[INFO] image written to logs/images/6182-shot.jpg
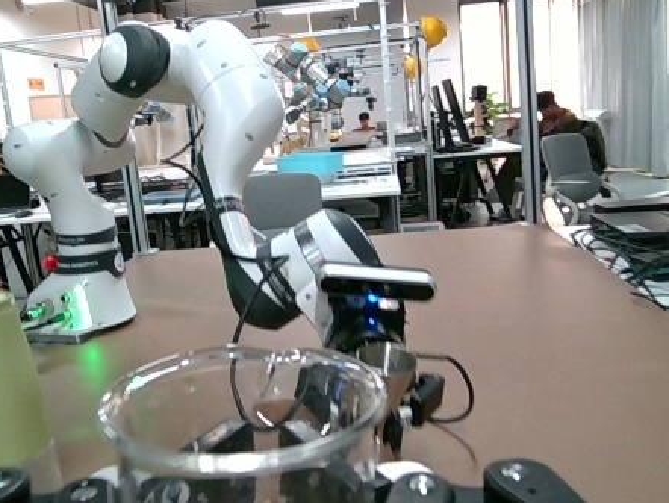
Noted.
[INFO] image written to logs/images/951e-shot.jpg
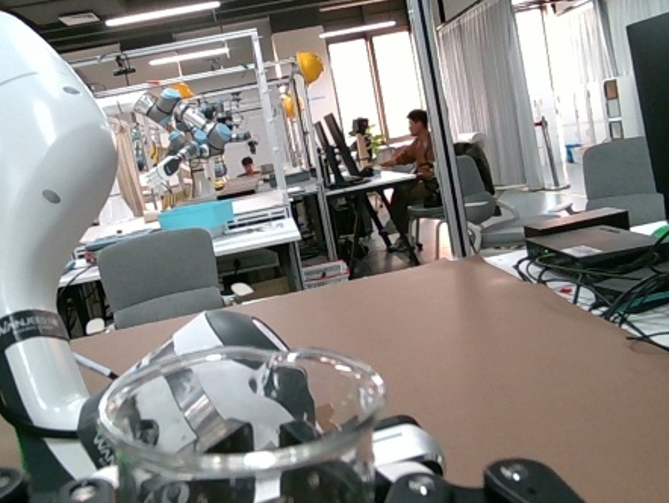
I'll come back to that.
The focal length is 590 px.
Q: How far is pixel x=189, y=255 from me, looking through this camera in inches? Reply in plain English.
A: Close to 90 inches.
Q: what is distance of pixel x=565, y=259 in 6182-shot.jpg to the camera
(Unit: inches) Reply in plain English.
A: It's 51 inches away.
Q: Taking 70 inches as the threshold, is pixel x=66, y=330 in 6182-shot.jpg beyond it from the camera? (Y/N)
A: N
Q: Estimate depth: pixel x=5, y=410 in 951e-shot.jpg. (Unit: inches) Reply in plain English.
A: Pixel x=5, y=410 in 951e-shot.jpg sits about 14 inches away.
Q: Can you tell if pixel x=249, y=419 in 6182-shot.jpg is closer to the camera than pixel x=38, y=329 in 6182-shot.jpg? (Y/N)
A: Y
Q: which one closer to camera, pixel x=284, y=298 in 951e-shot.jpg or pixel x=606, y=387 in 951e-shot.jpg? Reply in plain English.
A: That's pixel x=606, y=387 in 951e-shot.jpg.
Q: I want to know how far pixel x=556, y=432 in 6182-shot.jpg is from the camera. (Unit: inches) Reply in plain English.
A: Maybe 26 inches.
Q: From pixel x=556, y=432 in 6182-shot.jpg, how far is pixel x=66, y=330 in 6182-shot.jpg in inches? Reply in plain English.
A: I'd say 32 inches.
